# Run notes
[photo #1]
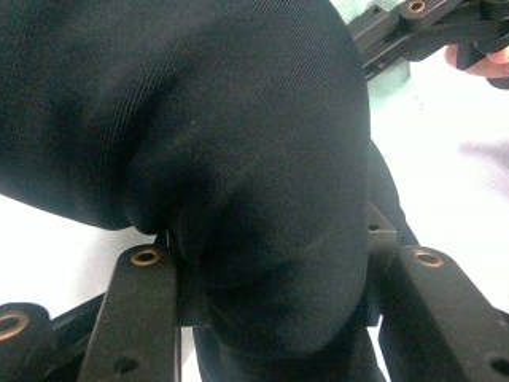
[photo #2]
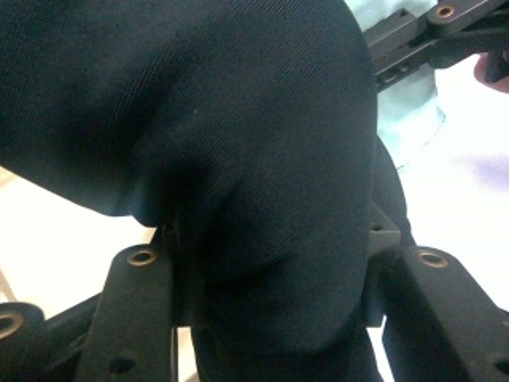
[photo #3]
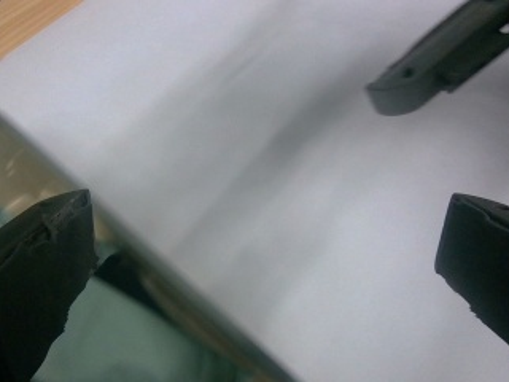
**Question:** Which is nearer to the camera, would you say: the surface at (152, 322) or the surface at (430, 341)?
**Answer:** the surface at (152, 322)

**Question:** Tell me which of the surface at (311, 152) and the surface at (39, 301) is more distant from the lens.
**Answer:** the surface at (311, 152)

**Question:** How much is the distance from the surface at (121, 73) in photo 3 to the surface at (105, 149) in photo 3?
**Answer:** 0.076 m

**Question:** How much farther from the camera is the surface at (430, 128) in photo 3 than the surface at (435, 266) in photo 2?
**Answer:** 0.213 m

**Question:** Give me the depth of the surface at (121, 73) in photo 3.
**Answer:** 0.294 m

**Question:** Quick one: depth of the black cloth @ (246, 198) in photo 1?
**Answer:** 0.061 m

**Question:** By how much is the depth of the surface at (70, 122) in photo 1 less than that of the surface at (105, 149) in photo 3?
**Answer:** 0.191 m

